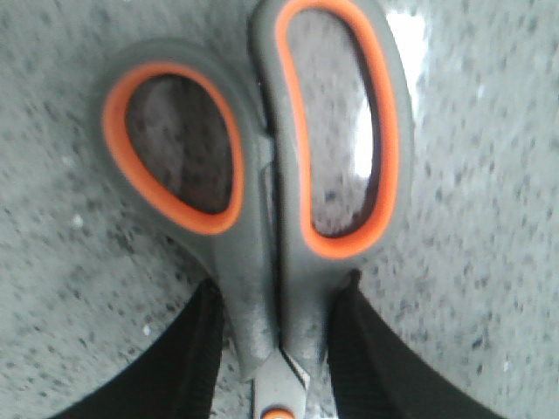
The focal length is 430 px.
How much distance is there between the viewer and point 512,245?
11.9cm

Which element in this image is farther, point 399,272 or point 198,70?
point 399,272

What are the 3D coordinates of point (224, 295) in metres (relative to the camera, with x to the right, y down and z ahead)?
(-0.014, 0.025, 0.106)

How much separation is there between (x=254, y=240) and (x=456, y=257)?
57 mm

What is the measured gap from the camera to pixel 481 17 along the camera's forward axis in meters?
0.104

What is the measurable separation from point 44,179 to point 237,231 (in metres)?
0.057

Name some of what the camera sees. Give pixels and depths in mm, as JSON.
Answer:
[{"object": "scissors", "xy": [271, 218], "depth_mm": 109}]

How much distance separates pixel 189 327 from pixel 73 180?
5.7 cm

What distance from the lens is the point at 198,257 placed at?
0.367ft

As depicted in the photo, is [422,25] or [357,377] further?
[422,25]

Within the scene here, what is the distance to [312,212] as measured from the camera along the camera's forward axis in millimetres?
118

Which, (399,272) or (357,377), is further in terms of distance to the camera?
(399,272)

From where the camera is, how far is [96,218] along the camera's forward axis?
0.395 ft

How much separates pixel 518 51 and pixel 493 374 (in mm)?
91

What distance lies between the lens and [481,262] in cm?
12.0

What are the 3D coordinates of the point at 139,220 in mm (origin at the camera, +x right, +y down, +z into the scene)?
(-39, 8, 120)

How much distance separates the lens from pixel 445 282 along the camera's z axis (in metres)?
0.122

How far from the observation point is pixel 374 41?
103mm
